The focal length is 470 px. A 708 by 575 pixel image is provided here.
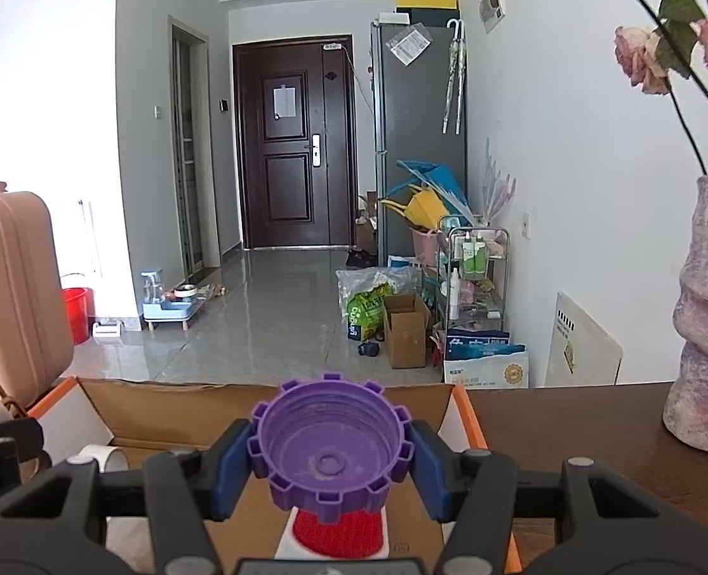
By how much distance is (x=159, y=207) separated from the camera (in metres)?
3.033

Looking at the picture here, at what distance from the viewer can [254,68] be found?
4.291 m

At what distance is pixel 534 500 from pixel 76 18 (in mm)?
3144

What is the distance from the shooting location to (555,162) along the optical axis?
1.350 metres

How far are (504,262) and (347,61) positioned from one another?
3.207m

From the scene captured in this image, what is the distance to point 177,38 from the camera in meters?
3.211

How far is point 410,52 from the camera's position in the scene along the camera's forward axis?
8.589ft

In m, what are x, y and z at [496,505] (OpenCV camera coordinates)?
(0.025, 0.037, 0.073)

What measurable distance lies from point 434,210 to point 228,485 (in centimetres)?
245.1

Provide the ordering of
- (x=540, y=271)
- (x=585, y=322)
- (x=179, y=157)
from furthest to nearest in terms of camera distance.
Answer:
(x=179, y=157) → (x=540, y=271) → (x=585, y=322)

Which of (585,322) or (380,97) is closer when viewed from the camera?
(585,322)

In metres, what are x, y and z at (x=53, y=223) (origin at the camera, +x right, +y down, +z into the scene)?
(-1.864, -0.435, 2.513)

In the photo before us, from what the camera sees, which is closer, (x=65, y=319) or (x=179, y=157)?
(x=65, y=319)

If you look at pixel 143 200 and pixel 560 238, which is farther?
pixel 143 200

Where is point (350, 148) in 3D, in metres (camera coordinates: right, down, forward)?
(-0.023, -1.355, 4.492)

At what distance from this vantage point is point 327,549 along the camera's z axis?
0.202m

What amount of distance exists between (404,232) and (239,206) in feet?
7.852

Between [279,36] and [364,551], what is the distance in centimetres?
476.4

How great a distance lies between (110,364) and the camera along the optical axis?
230.1 cm

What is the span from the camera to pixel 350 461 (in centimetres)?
13.3

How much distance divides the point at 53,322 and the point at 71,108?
255.2 centimetres

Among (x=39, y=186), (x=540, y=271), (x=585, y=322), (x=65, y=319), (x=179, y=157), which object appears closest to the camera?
(x=65, y=319)

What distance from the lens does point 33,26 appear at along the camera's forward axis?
213.9cm
